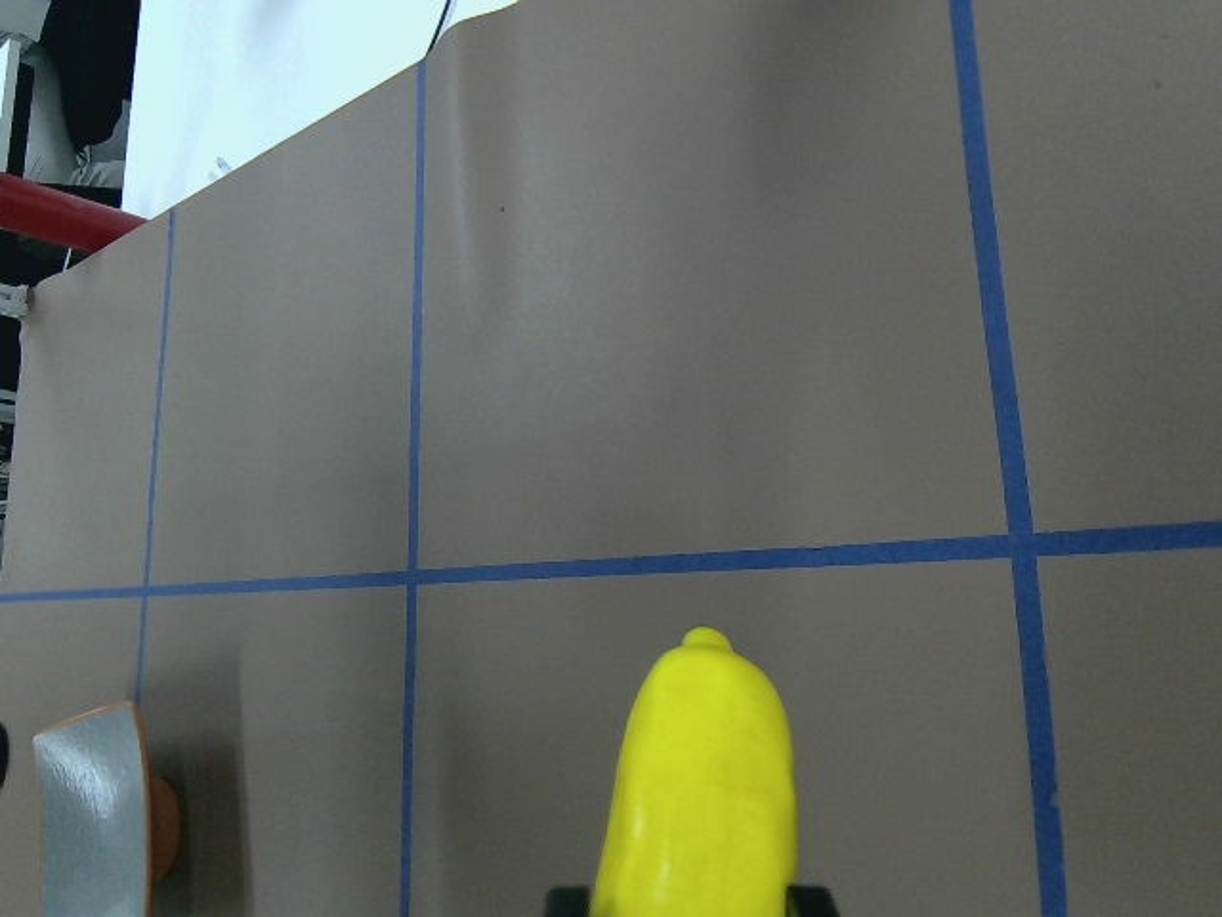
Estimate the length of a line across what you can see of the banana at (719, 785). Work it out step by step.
Real size ≈ 3.6 cm
Edges: (620, 766), (794, 800)
Size in the image = √((794 − 620)² + (800 − 766)²) = 177 px
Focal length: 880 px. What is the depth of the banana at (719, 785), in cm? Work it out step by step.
Depth = focal length × real size ÷ size in the image = 880 × 3.6 ÷ 177 = 17.9 cm
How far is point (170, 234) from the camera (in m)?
0.922
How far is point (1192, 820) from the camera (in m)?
0.328
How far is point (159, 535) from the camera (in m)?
0.856
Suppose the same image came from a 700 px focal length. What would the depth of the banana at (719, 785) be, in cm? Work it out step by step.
Depth = focal length × real size ÷ size in the image = 700 × 3.6 ÷ 177 = 14.2 cm
